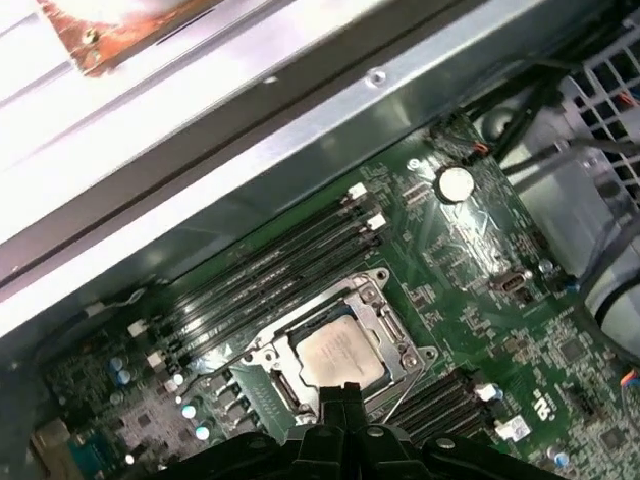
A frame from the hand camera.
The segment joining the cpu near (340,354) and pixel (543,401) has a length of 127 mm.
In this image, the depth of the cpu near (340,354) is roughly 234 mm.
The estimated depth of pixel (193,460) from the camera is 96 mm.
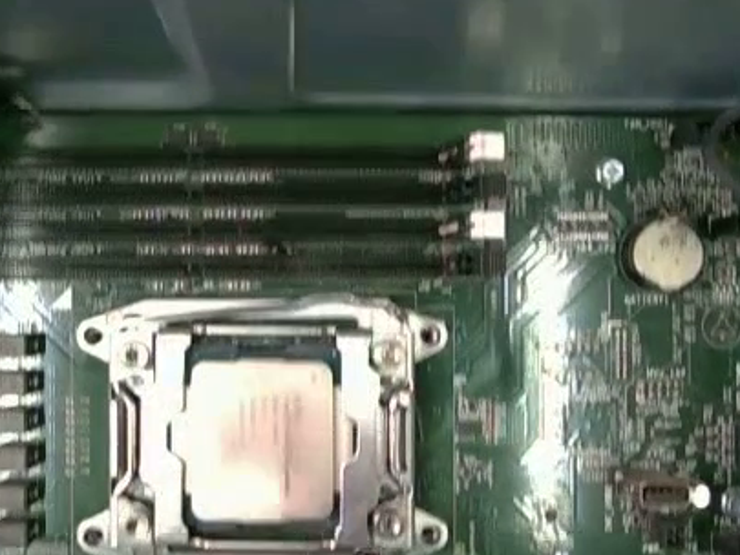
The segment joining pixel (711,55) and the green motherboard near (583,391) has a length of 92 mm.
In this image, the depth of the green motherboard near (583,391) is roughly 210 mm.
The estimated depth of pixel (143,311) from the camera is 195 mm.
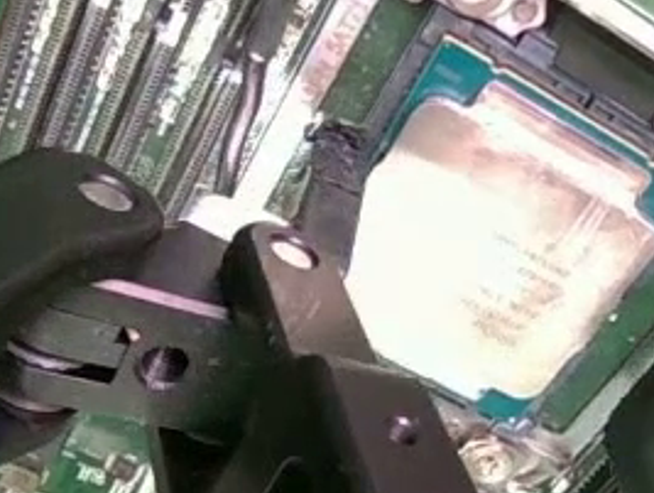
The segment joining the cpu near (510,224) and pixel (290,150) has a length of 35 mm.
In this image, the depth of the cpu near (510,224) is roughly 143 mm.
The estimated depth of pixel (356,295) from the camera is 155 mm.
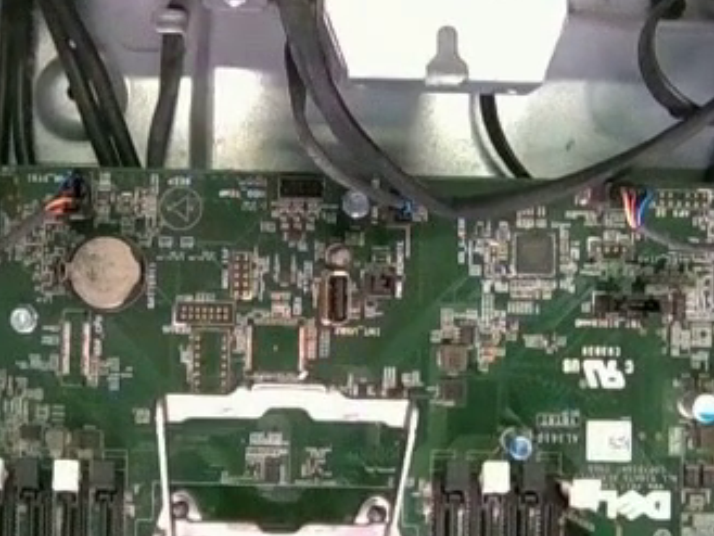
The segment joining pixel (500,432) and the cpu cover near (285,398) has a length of 62 mm.
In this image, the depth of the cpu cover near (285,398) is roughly 246 mm.
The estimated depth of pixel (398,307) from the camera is 251 mm.
